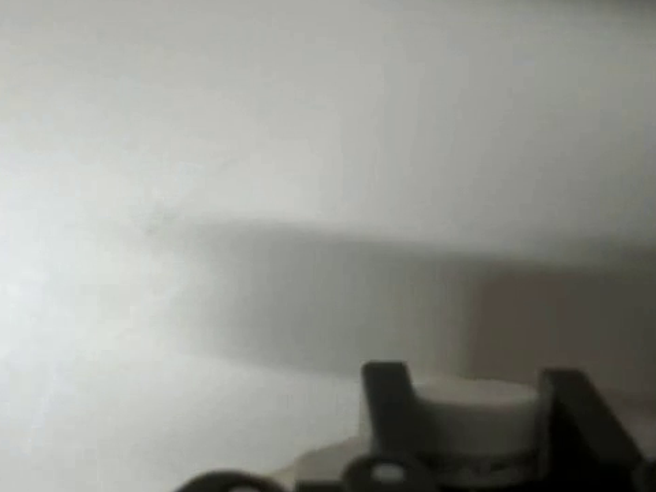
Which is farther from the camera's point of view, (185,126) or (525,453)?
(185,126)

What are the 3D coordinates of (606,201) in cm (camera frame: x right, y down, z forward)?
(5.7, -0.9, 21.0)

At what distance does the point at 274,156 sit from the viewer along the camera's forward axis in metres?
0.208

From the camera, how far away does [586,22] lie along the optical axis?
0.206 meters

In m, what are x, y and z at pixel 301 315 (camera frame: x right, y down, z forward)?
(-0.006, 0.015, 0.212)

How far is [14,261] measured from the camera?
210 millimetres

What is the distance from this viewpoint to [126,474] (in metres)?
0.216

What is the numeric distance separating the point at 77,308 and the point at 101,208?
0.022 meters

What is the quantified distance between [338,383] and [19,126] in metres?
0.085

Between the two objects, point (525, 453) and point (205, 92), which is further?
point (205, 92)

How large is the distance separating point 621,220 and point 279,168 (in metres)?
0.072

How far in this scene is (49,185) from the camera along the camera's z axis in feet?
0.684

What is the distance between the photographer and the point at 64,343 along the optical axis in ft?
0.697

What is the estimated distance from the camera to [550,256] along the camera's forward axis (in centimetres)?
21.1

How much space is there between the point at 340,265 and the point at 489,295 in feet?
0.105

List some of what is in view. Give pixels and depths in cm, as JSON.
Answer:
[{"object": "small white-capped vial", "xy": [479, 427], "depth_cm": 15.8}]

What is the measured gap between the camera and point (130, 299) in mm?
212
